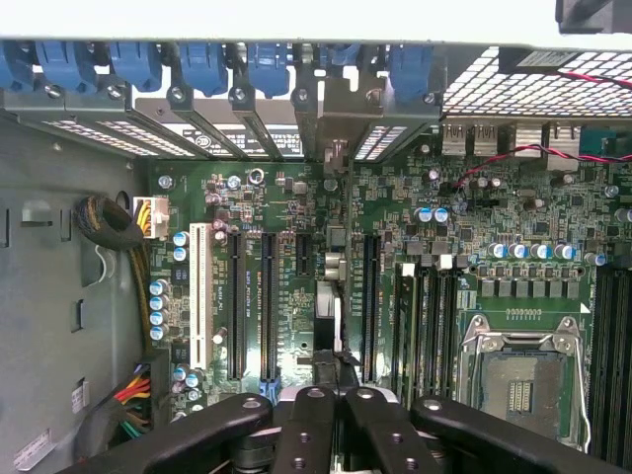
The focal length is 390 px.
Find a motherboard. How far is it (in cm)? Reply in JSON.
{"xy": [450, 276], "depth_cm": 22.9}
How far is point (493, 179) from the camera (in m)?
0.22
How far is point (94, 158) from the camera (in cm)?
19.0
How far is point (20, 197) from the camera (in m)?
0.14
